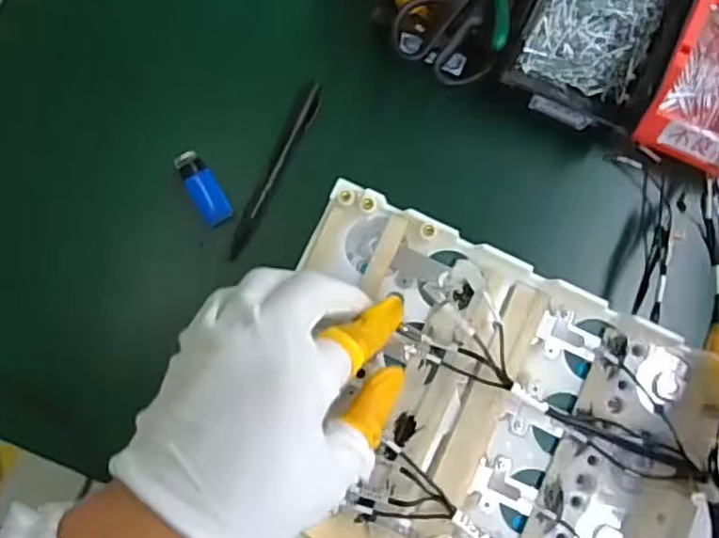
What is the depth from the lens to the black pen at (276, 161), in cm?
49.5
